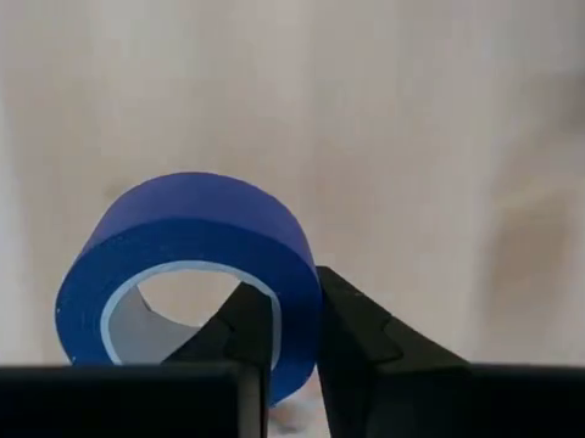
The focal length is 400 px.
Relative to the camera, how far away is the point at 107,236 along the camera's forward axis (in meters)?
0.08

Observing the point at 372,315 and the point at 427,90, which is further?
the point at 427,90

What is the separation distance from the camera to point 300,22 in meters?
0.18

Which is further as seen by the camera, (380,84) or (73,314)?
(380,84)

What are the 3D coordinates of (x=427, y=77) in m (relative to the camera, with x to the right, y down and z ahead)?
(0.061, -0.065, 0.187)

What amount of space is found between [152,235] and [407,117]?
0.15 m

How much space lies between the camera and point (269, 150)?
188 millimetres

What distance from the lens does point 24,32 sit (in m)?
0.16

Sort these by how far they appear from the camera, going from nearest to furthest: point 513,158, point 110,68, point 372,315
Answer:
point 372,315, point 110,68, point 513,158

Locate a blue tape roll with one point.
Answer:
(187,279)

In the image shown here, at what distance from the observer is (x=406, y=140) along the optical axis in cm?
19.3

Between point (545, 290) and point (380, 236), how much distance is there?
9.5 cm

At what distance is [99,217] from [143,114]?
0.06 m

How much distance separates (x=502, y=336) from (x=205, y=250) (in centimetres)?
20.4

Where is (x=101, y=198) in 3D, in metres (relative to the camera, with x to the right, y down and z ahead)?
(-0.093, -0.010, 0.185)

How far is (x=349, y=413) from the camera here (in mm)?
73

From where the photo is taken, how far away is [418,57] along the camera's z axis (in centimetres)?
18.5

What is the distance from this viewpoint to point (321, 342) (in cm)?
8.9
